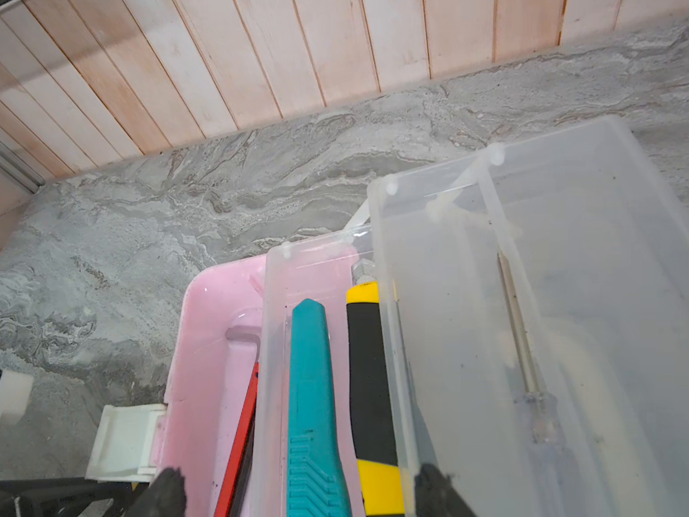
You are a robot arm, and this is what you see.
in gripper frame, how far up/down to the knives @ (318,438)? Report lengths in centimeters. down by 8.0 cm
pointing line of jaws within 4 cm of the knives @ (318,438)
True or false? false
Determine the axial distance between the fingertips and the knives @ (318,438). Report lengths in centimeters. ~8.4 cm
